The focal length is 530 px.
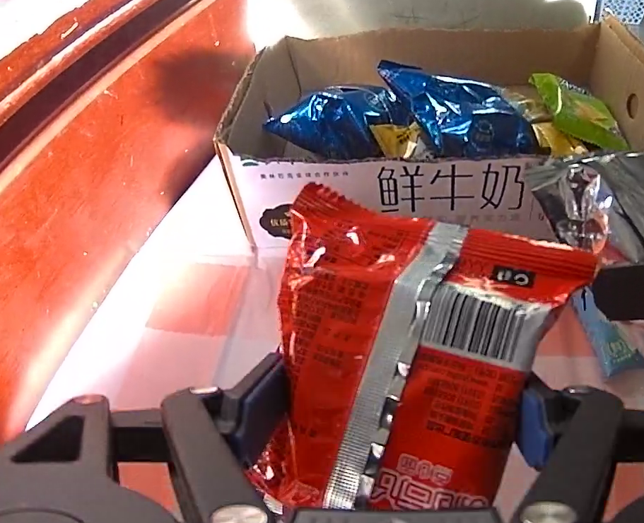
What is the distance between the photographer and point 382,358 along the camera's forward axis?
0.128 meters

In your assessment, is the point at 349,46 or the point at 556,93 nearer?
the point at 556,93

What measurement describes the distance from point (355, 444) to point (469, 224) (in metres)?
0.211

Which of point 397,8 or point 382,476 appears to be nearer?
point 382,476

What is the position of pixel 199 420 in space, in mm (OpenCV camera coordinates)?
(-23, 29, 92)

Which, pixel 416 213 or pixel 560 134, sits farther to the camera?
pixel 560 134

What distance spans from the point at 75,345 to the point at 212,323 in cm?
9.3

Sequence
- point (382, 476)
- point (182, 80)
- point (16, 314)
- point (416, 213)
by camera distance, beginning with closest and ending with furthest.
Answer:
point (382, 476)
point (16, 314)
point (416, 213)
point (182, 80)

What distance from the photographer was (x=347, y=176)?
292mm

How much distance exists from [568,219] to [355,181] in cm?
14.5

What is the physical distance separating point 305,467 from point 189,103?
0.328m

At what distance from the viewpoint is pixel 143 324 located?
0.312m

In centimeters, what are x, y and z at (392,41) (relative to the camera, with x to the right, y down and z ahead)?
(5.8, -19.1, 42.6)

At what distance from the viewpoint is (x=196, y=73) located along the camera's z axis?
388 millimetres

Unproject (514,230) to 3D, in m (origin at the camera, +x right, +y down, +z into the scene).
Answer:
(0.118, -0.019, 0.308)

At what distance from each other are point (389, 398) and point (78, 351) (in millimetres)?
245

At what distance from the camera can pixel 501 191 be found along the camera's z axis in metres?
0.287

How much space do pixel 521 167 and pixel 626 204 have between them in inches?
4.67

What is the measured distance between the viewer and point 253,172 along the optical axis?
30.0 centimetres

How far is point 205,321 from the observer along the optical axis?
308 mm

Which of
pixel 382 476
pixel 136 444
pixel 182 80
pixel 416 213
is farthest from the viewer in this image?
pixel 182 80

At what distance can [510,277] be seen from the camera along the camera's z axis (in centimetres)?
12.7

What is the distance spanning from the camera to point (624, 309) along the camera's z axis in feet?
0.462
